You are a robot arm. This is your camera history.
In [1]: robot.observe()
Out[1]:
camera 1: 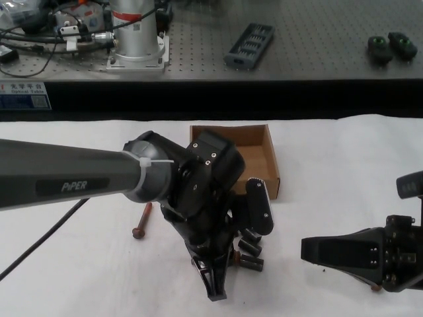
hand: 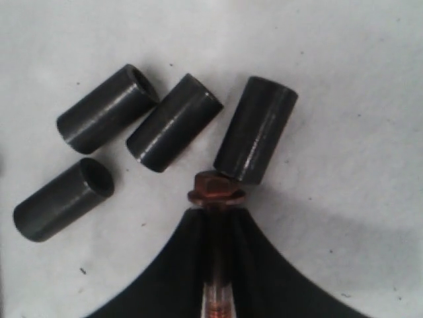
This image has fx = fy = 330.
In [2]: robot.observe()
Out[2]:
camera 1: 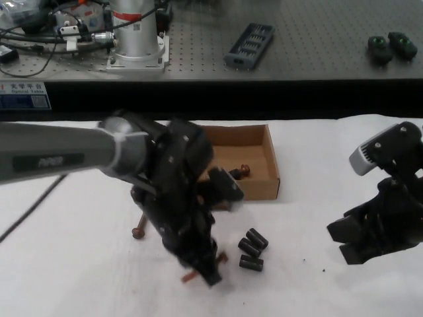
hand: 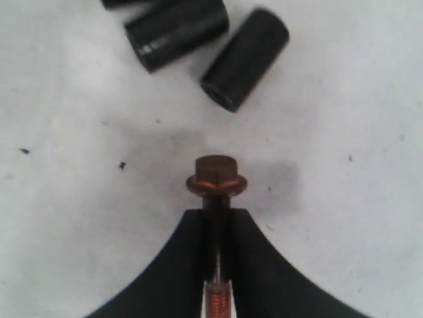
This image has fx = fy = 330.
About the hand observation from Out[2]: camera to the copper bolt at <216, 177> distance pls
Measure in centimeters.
10.0 centimetres
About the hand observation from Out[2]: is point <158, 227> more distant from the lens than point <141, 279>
Yes
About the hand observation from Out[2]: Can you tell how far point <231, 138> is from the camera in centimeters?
16.0 centimetres
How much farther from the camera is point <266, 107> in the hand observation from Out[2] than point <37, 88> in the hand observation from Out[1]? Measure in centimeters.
3.0 centimetres
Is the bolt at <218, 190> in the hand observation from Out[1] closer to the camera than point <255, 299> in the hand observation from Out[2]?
No
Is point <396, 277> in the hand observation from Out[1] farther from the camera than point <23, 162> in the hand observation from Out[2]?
No
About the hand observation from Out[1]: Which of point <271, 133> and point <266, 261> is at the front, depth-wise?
Point <266, 261>
